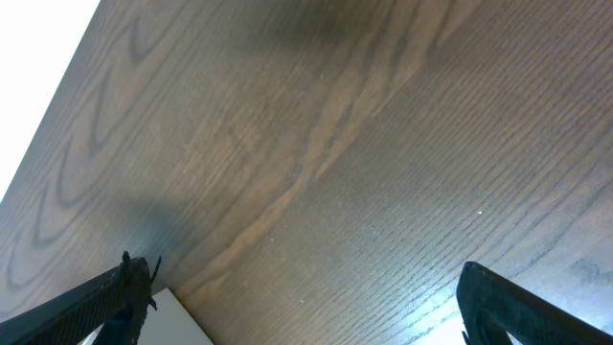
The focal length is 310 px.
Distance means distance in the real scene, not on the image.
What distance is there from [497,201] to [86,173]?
473 mm

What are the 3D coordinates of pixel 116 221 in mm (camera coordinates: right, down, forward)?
(-242, 66, 398)

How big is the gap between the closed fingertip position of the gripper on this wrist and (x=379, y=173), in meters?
0.190

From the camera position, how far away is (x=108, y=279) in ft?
0.252

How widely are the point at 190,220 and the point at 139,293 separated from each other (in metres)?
0.276

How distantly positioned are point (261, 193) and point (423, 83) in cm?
18.0

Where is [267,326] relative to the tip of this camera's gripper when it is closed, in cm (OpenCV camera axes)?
(-3.8, 12.8, 23.0)

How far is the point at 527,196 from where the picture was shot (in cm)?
23.1

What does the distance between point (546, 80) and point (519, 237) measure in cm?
11.6

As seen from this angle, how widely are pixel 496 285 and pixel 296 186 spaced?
230mm

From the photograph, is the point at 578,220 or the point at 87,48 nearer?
the point at 578,220

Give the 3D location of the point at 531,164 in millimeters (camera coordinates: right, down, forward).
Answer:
(169, -5, 228)

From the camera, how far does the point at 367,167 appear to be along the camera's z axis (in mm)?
274

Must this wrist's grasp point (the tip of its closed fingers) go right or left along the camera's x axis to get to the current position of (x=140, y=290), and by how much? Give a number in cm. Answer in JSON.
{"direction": "left", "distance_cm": 4.7}

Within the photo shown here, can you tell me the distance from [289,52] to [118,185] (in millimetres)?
276

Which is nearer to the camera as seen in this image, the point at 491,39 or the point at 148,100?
the point at 491,39

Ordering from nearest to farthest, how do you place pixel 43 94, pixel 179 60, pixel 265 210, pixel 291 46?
1. pixel 291 46
2. pixel 265 210
3. pixel 179 60
4. pixel 43 94

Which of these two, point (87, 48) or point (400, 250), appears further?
point (87, 48)

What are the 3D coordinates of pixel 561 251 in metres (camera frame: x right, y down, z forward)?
(0.189, 0.059, 0.225)

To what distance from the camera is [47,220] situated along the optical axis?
45.2 centimetres

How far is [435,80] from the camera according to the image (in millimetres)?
248

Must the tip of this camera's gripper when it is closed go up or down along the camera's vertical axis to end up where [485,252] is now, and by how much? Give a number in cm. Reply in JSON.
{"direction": "down", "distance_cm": 2.9}

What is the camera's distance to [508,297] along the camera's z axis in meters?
0.073

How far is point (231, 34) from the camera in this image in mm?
315

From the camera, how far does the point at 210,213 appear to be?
0.341m

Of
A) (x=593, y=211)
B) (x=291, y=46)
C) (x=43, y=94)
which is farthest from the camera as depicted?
(x=43, y=94)

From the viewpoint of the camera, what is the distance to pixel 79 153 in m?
0.415
